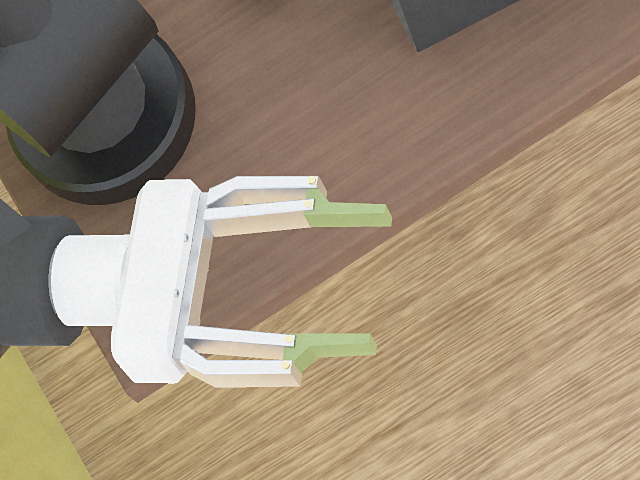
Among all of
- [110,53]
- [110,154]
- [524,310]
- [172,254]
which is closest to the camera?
[172,254]

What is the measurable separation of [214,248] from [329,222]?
8.87 inches

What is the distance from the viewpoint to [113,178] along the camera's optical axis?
1250 mm

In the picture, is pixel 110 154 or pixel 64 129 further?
pixel 110 154

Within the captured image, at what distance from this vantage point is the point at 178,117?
49.49 inches

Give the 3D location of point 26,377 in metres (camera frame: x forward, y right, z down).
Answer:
(1.967, -0.306, 0.144)

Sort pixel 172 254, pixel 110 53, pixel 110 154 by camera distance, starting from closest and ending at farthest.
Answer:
pixel 172 254 < pixel 110 53 < pixel 110 154

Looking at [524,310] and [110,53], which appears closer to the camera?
[110,53]

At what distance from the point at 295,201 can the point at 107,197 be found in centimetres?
25.8

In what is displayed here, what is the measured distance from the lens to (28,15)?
1125 mm

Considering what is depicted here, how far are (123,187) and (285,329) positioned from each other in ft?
2.409

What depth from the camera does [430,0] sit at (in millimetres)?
1214

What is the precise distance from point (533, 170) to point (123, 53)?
0.880m

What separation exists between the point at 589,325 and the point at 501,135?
70.3 centimetres

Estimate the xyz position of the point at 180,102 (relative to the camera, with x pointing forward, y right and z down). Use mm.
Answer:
(1260, -93, -92)

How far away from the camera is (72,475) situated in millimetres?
1876

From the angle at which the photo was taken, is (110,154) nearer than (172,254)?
No

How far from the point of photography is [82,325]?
1064 mm

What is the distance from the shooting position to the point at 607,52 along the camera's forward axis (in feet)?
4.089

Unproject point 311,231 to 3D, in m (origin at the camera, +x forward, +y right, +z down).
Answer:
(1.248, -0.006, -0.006)

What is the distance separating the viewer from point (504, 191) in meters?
1.973

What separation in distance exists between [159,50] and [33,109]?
157 millimetres

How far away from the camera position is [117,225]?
1277 mm
